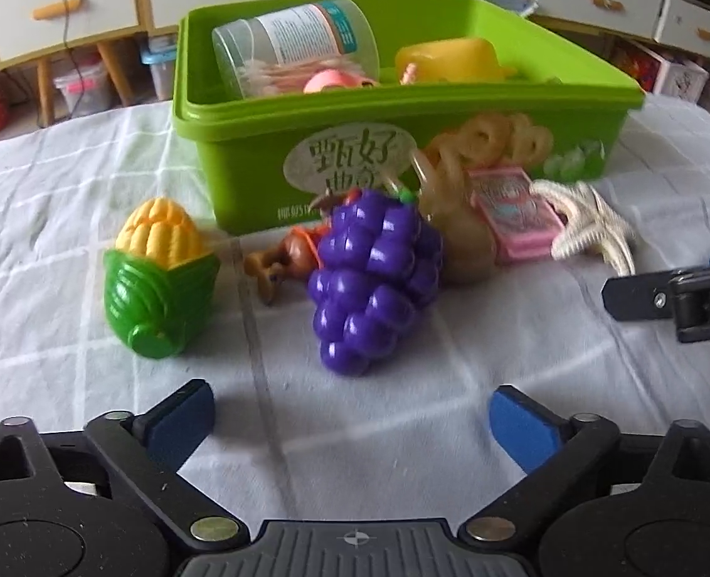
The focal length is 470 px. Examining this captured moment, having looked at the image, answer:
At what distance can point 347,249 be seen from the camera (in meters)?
0.150

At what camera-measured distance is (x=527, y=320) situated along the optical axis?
17.8 centimetres

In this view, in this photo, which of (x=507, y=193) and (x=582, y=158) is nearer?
(x=507, y=193)

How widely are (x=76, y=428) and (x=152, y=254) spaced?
0.223 ft

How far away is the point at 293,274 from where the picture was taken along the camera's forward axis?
17.9 cm

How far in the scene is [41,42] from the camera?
0.745 metres

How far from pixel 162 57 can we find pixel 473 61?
0.897m

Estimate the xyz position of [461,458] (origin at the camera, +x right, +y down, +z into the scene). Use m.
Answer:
(0.034, 0.054, 0.140)

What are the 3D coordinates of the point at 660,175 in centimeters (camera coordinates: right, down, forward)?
(21.2, -7.8, 26.9)

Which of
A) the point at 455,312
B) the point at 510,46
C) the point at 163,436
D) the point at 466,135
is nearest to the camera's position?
the point at 163,436

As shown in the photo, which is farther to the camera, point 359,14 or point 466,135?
point 359,14

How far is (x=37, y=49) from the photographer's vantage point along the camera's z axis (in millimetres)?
751

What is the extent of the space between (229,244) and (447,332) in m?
0.100

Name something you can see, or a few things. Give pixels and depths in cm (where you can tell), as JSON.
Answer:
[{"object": "purple toy grapes", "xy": [372, 276], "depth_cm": 14.9}, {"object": "clear jar", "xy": [295, 47]}, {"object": "green plastic bin", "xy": [207, 110], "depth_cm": 15.8}]

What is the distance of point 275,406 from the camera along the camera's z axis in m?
0.152

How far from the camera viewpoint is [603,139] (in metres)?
0.230

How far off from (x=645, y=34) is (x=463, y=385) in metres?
1.441

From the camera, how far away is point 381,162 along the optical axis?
19.9 centimetres
